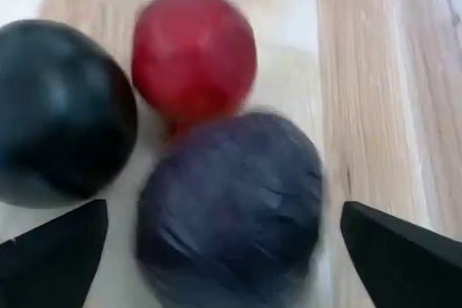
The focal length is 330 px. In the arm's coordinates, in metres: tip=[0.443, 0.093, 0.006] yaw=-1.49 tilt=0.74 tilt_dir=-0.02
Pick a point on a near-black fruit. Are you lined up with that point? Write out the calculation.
Near-black fruit: at (33, 111)
Spot straight below the gripper: (227, 213)
Gap right in the picture ≈ -0.054 m
Gap up in the picture ≈ 0.017 m
Picture right, in the arm's axes = (cos(yaw), sin(yaw)) = (cos(-1.49), sin(-1.49)) = (0.081, -0.997)
Picture up, in the arm's axes = (-sin(yaw), cos(yaw)) = (0.997, 0.081)
Move = gap right · picture right + gap up · picture up = -0.054 · (0.081, -0.997) + 0.017 · (0.997, 0.081) = (0.013, 0.055) m
Target = tip + move = (0.443, 0.093) + (0.013, 0.055) = (0.456, 0.148) m
Length of the move = √(0.013² + 0.055²) = 0.057 m
Lined up (within 0.02 m)? 0.057 ≥ 0.02, so no
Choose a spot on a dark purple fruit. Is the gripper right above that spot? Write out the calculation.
Dark purple fruit: at (230, 231)
Spot straight below the gripper: (227, 213)
Gap right in the picture ≈ -0.006 m
Gap up in the picture ≈ -0.012 m
Picture right, in the arm's axes = (cos(yaw), sin(yaw)) = (cos(-1.49), sin(-1.49)) = (0.081, -0.997)
Picture up, in the arm's axes = (-sin(yaw), cos(yaw)) = (0.997, 0.081)
Move = gap right · picture right + gap up · picture up = -0.006 · (0.081, -0.997) + (-0.012) · (0.997, 0.081) = (-0.012, 0.005) m
Target = tip + move = (0.443, 0.093) + (-0.012, 0.005) = (0.431, 0.098) m
Length of the move = √((-0.012)² + 0.005²) = 0.013 m
Lined up (within 0.02 m)? 0.013 < 0.02, so yes
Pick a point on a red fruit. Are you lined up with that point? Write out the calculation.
Red fruit: at (196, 49)
Spot straight below the gripper: (227, 213)
Gap right in the picture ≈ -0.014 m
Gap up in the picture ≈ 0.042 m
Picture right, in the arm's axes = (cos(yaw), sin(yaw)) = (cos(-1.49), sin(-1.49)) = (0.081, -0.997)
Picture up, in the arm's axes = (-sin(yaw), cos(yaw)) = (0.997, 0.081)
Move = gap right · picture right + gap up · picture up = -0.014 · (0.081, -0.997) + 0.042 · (0.997, 0.081) = (0.041, 0.017) m
Target = tip + move = (0.443, 0.093) + (0.041, 0.017) = (0.484, 0.110) m
Length of the move = √(0.041² + 0.017²) = 0.044 m
Lined up (within 0.02 m)? 0.044 ≥ 0.02, so no
